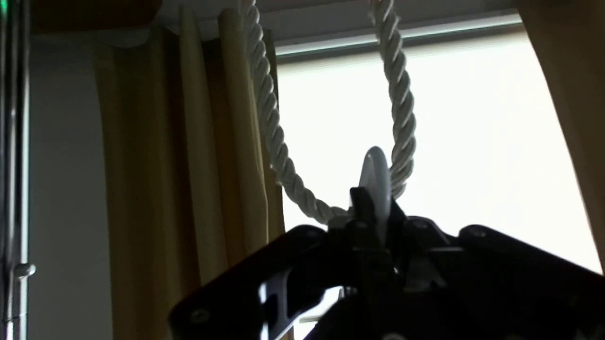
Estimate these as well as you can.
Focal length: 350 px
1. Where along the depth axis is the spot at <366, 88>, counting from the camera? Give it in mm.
1227mm
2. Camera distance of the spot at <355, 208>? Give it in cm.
15cm
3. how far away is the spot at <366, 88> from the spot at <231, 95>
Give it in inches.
19in
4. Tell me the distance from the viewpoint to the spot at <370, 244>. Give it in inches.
4in
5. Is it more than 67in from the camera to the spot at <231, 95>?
no
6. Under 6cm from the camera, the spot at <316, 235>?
no
